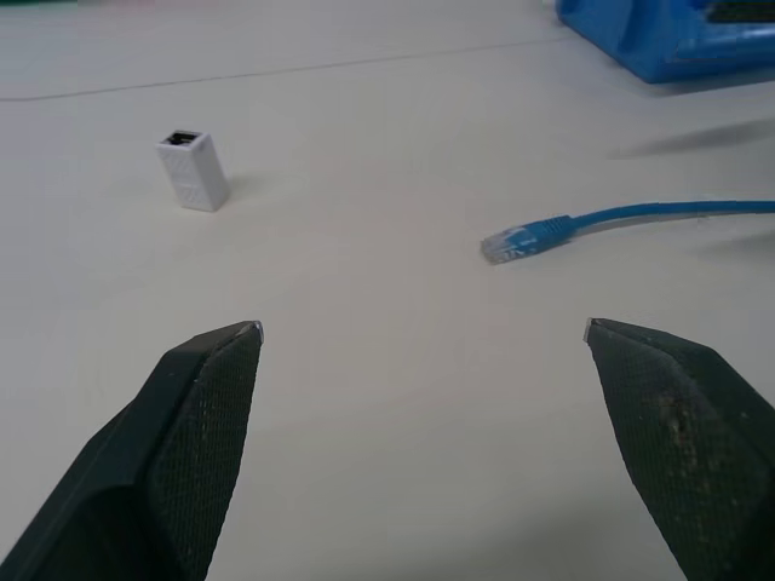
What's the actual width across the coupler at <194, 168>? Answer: 0.024 meters.
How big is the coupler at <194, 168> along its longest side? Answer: 0.040 meters.
